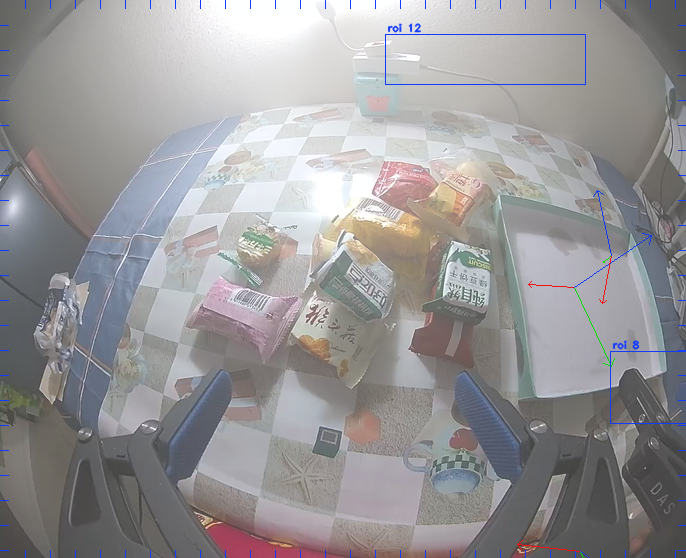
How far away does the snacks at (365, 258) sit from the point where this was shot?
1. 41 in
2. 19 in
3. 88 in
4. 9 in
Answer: 4
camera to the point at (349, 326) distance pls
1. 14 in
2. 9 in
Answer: 2
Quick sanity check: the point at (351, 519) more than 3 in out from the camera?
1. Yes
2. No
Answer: 1
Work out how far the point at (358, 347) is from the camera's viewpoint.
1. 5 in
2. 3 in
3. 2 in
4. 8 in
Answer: 4
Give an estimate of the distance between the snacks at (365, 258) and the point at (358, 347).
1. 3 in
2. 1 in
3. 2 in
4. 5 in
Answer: 1
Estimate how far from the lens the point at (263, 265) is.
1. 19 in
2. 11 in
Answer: 2
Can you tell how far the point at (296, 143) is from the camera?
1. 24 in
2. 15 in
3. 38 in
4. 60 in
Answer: 2
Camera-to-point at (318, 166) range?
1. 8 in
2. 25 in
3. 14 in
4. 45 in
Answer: 3
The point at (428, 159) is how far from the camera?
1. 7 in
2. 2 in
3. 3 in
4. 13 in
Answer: 4
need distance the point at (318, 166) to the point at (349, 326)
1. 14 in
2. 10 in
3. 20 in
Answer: 2
